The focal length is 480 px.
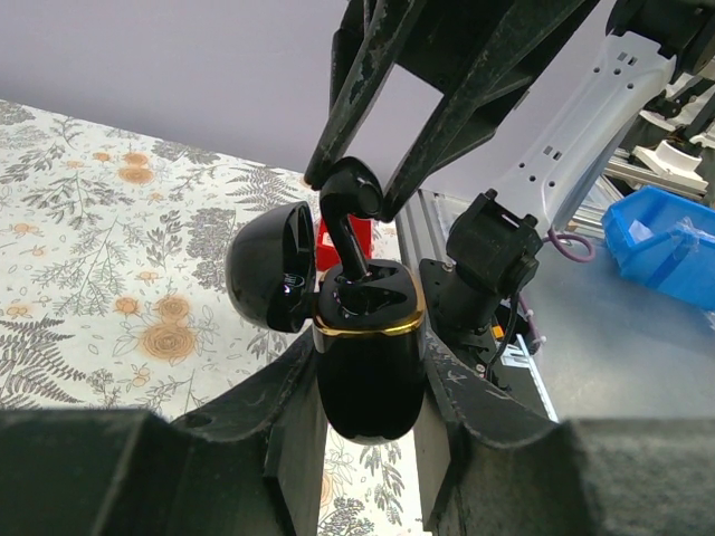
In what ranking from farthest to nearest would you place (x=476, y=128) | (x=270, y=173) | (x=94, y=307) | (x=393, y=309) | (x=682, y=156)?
(x=682, y=156) > (x=270, y=173) > (x=94, y=307) > (x=476, y=128) > (x=393, y=309)

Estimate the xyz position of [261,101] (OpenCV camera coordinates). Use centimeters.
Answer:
(-13.8, -24.3, 70.7)

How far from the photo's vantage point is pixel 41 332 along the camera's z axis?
39.5cm

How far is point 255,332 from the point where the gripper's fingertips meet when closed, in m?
0.327

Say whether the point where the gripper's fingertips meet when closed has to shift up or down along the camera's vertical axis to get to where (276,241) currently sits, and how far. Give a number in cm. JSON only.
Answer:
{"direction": "up", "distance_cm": 2.6}

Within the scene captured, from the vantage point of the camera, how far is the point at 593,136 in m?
0.436

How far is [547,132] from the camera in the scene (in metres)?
0.455

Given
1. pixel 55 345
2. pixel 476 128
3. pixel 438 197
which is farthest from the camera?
pixel 438 197

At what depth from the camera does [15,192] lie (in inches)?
20.43

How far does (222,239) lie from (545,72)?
52.0 centimetres

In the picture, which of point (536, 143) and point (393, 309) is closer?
point (393, 309)

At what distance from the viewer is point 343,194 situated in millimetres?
116

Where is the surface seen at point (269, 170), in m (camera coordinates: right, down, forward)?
(-0.127, -0.143, 0.710)

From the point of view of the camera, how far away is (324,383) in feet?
0.306

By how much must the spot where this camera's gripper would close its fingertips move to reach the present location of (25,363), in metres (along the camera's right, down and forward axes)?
(-0.255, 0.052, 0.220)

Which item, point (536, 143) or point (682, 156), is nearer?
point (536, 143)

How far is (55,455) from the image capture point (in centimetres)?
3.3

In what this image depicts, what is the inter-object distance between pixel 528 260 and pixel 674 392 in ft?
0.952

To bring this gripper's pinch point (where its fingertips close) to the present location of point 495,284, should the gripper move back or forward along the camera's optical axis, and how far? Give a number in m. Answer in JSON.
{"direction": "forward", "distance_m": 0.312}

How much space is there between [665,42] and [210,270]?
482 mm

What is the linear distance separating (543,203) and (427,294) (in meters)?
0.177

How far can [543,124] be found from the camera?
745 millimetres

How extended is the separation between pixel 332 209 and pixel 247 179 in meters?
0.585

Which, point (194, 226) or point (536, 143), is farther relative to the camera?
point (194, 226)

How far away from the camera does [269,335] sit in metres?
0.459

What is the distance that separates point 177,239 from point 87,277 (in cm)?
10.3

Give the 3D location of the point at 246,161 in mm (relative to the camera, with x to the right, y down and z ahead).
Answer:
(-163, -157, 715)
